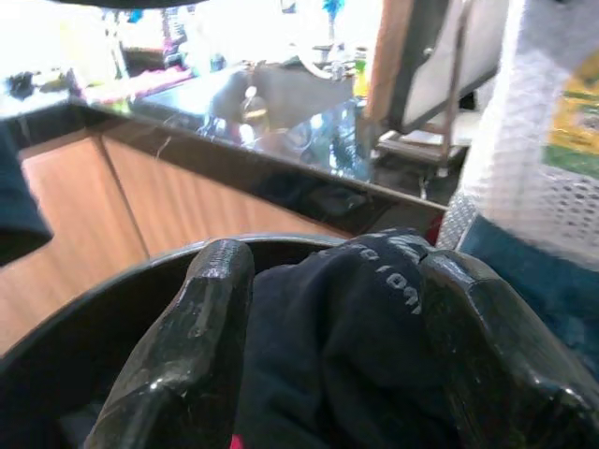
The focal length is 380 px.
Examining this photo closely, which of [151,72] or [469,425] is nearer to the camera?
[469,425]

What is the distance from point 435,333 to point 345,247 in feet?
0.319

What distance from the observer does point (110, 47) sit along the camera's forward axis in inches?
46.35

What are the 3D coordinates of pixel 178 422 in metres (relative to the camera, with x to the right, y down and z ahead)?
(-0.018, 0.030, 0.057)

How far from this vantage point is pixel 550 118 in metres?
0.243

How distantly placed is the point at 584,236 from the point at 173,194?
879 millimetres

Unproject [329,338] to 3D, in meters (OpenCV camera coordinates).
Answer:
(0.012, 0.049, 0.163)

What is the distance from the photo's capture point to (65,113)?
99.3 centimetres

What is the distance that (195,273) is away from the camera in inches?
3.15

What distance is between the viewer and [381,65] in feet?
1.395

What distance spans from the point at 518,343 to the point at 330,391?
0.349 feet

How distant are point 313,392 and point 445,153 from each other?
41.2cm

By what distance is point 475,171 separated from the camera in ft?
1.102

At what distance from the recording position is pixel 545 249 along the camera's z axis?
0.967ft

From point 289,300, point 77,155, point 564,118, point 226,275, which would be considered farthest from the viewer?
point 77,155

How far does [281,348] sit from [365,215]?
41.9 centimetres

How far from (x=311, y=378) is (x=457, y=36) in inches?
16.79

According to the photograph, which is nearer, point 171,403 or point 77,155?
point 171,403

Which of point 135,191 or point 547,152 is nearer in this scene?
point 547,152

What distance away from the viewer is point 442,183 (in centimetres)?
49.6

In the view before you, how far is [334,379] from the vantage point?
0.154m

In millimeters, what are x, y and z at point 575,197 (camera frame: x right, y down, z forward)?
(182, -17, 255)

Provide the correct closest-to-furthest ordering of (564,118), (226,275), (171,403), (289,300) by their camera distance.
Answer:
(171,403), (226,275), (289,300), (564,118)
